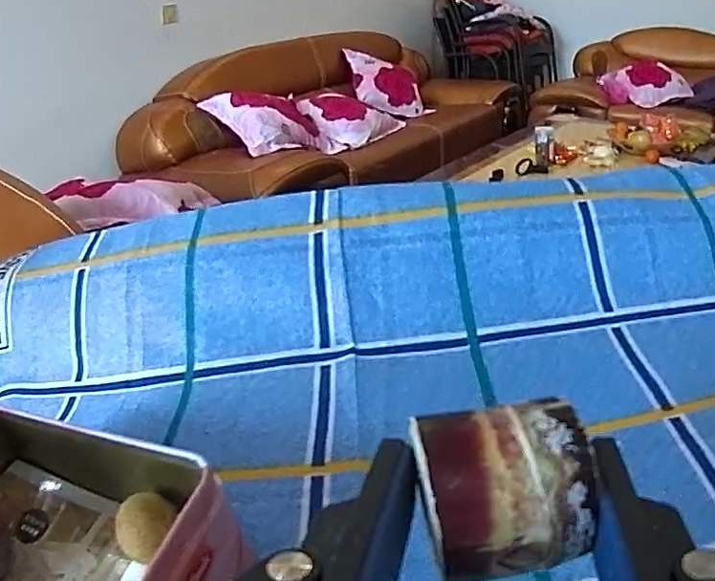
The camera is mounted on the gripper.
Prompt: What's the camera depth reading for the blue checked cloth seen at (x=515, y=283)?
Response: 0.315 m

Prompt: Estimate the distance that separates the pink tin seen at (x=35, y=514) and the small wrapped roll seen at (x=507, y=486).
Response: 0.232 m

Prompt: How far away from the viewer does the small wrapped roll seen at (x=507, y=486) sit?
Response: 0.091 m

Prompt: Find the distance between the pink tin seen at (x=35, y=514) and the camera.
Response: 0.225 m

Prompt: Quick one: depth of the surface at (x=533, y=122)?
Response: 3.066 m

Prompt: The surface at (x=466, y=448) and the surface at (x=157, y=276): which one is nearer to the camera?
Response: The surface at (x=466, y=448)

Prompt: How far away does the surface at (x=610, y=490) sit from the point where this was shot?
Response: 0.088 m

